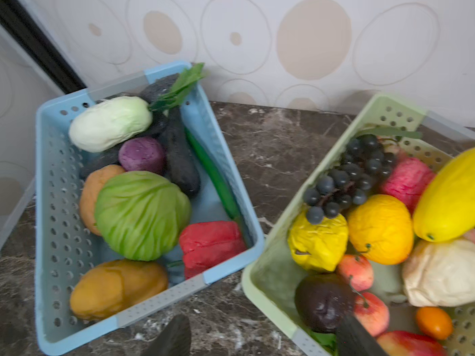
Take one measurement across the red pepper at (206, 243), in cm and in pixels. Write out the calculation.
Actual size ≈ 6.4 cm
Opposite edges: (183, 254), (238, 228)
Size in the image = √((238 − 183)² + (254 − 228)²) = 61 px
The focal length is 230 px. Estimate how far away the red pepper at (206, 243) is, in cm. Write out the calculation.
Distance = focal length × actual size / size in the image = 230 × 6.4 / 61 = 24.1 cm
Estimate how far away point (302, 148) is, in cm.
36.5
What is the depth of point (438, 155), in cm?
29.6
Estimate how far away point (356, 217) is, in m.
0.252
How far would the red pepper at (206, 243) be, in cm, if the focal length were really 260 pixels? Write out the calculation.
Distance = focal length × actual size / size in the image = 260 × 6.4 / 61 = 27.3 cm
